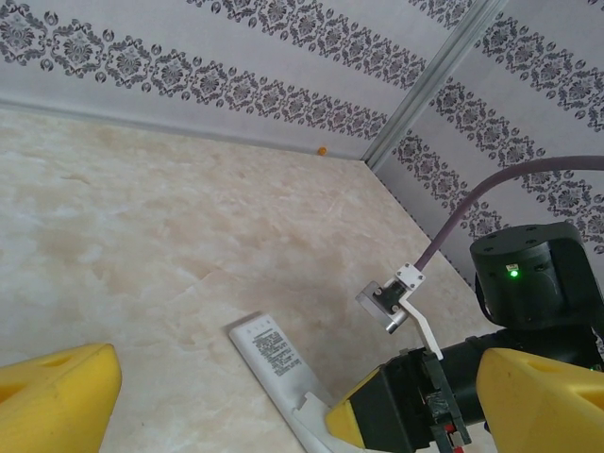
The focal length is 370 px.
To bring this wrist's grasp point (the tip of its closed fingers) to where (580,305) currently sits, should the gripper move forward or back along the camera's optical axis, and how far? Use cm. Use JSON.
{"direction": "forward", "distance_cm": 13.8}

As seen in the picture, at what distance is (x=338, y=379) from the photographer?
382mm

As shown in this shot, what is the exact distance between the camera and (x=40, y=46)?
0.429 metres

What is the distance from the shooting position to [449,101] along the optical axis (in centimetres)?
77.0

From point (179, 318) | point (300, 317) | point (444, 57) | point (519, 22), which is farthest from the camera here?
point (444, 57)

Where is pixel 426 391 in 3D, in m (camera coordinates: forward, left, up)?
(0.257, -0.091, -0.113)

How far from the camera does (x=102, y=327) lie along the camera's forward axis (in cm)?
30.3

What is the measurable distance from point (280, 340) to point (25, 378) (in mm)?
300

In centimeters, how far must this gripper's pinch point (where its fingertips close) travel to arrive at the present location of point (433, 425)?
20.5

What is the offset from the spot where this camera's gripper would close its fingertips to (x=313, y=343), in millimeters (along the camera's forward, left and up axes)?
(307, -19, -89)

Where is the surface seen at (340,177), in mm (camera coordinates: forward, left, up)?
(727, -87, 101)

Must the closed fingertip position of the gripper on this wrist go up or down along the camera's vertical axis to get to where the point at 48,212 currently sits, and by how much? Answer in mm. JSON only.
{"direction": "up", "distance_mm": 50}

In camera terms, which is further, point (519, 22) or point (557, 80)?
point (519, 22)

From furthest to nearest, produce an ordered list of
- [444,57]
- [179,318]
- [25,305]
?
1. [444,57]
2. [179,318]
3. [25,305]

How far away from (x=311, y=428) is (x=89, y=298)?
0.717 feet

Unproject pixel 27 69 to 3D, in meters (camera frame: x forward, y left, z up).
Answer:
(0.440, 0.321, 0.192)

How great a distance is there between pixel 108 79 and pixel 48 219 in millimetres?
239

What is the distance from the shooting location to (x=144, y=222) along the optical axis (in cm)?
40.4

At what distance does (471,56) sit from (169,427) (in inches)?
31.79

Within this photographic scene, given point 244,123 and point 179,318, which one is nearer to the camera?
point 179,318

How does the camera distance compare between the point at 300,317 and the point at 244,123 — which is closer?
the point at 300,317

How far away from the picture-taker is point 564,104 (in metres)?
0.620

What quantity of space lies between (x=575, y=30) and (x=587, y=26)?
0.016 metres

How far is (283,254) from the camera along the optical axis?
0.481 metres

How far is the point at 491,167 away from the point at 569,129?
0.442 ft

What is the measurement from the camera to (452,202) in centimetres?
77.0

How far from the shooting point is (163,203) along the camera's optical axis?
439 mm
